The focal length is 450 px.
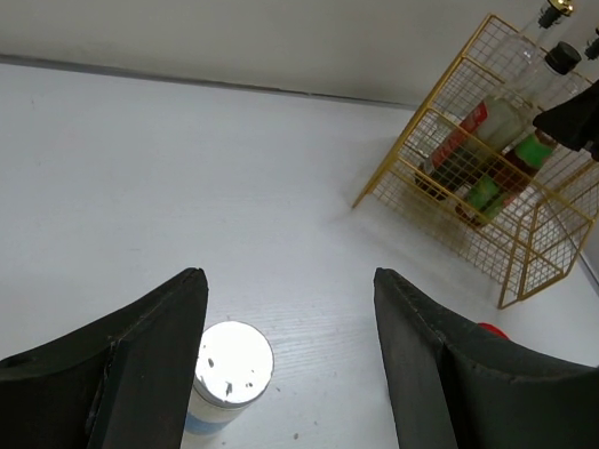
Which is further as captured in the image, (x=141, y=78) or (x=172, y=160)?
(x=141, y=78)

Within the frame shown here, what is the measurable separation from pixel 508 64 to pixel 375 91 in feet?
0.938

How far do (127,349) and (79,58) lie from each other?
2.049 feet

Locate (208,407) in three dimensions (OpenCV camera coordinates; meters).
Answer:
(-0.059, 0.119, 0.291)

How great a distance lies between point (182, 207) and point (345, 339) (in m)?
0.242

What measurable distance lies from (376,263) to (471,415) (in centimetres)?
52.8

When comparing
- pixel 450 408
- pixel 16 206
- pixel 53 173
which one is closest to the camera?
pixel 450 408

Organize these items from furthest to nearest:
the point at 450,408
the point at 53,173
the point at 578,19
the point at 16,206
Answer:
the point at 578,19, the point at 53,173, the point at 16,206, the point at 450,408

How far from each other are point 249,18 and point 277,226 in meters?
0.297

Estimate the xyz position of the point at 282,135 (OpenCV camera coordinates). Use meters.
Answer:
(-0.024, -0.130, 0.656)

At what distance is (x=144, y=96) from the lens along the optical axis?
0.603m

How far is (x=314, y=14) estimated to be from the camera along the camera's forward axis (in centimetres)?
64.3

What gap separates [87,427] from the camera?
0.070 metres

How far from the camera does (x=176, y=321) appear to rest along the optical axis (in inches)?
4.52

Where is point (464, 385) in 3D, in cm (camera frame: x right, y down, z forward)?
(2.4, 2.3, 6.4)

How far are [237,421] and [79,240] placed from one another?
0.239m

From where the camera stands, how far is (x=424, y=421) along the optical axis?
0.281 feet

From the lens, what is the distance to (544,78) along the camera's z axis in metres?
0.488

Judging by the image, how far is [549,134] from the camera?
1.586 feet

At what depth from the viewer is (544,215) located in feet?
2.233

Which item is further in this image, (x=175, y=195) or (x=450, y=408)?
(x=175, y=195)

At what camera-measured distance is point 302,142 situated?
664 millimetres

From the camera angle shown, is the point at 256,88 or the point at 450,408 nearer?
the point at 450,408
